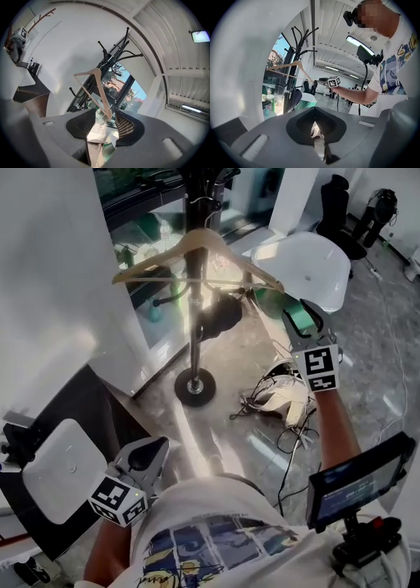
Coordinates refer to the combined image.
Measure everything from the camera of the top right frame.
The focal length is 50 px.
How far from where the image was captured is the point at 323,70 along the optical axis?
446.8 cm

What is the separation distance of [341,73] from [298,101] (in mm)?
4726

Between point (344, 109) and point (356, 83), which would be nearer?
point (344, 109)

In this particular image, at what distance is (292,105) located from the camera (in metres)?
0.441

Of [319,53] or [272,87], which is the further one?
[319,53]

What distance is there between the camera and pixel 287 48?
98.0 cm

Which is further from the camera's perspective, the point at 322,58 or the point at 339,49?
the point at 322,58

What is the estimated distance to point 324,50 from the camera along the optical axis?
2.359 metres

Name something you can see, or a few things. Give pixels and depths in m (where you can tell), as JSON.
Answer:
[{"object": "hanger", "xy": [289, 66]}, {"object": "rack", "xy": [297, 49], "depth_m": 0.412}]

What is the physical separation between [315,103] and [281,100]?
0.877 metres

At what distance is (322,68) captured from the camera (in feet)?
14.479

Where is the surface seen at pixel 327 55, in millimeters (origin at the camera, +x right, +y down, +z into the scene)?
(710, -1691, 2669)

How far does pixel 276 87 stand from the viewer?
1.097 metres

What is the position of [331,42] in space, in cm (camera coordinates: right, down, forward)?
(70.1, -168.9, 166.5)

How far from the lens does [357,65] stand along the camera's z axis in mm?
2537

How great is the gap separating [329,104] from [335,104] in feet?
2.002

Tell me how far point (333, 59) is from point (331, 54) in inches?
21.47

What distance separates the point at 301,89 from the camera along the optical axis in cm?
267.2
